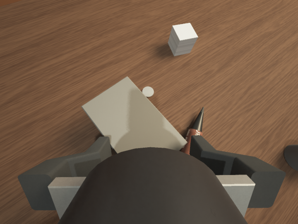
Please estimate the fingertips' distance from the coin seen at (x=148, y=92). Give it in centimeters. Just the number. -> 10.1
